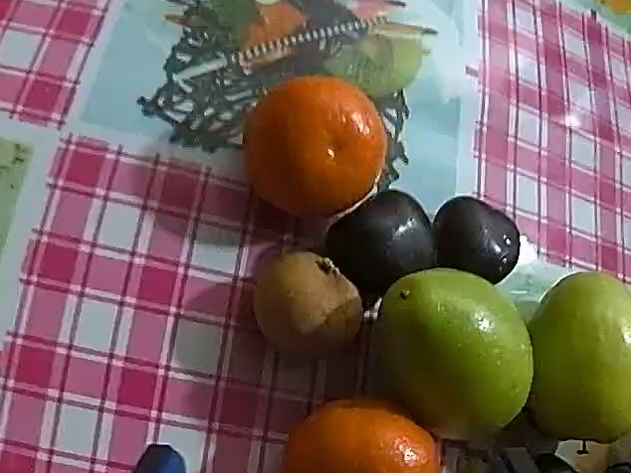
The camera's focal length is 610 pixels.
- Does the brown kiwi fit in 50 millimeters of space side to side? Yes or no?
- Yes
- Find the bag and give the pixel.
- This photo doesn't show any bag.
